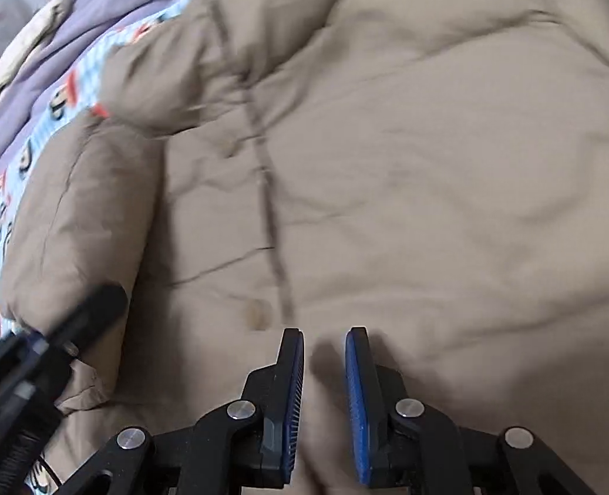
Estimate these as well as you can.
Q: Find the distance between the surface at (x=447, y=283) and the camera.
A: Roughly 0.122 m from the viewpoint.
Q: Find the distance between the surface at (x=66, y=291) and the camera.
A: Roughly 0.133 m from the viewpoint.
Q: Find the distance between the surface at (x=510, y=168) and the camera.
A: Roughly 0.121 m from the viewpoint.
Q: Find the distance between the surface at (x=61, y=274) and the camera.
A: Roughly 0.136 m from the viewpoint.
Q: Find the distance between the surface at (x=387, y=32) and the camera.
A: Roughly 0.159 m from the viewpoint.
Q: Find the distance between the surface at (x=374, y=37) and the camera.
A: Roughly 0.161 m from the viewpoint.
